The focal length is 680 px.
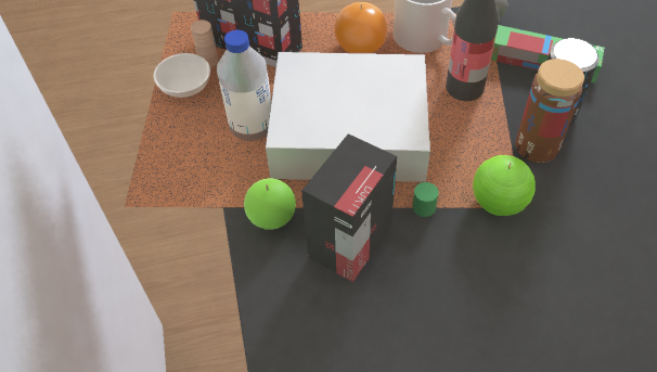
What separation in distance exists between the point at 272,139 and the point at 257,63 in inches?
4.03

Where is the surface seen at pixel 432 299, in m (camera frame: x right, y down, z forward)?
(0.128, 0.140, 0.829)

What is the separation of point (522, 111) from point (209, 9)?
1.647 feet

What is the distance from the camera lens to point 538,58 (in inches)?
41.01

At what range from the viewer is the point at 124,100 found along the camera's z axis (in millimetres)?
2357

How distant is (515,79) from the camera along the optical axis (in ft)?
3.45

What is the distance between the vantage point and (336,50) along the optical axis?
1.10m

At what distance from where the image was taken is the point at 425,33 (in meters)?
1.06

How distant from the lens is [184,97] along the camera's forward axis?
1.03 meters

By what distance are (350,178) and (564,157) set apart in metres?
0.37

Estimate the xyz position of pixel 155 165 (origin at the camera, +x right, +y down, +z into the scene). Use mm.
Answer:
(-243, -29, 968)

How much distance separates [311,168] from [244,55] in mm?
173

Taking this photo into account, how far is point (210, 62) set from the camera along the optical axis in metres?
1.07

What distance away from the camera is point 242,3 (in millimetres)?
1006

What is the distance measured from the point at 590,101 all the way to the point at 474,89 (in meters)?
0.18

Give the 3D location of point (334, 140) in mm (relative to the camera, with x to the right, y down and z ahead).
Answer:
(8, -60, 897)

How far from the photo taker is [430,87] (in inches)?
41.17
